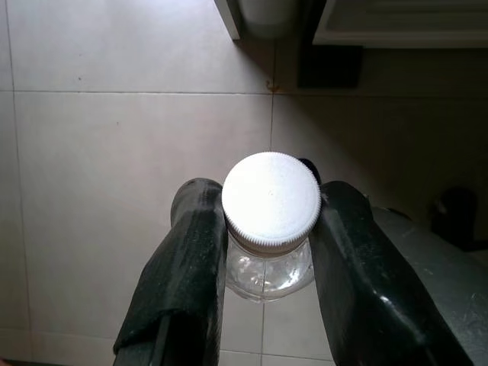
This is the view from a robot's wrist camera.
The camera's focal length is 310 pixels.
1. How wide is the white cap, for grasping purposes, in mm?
The white cap: about 26 mm.
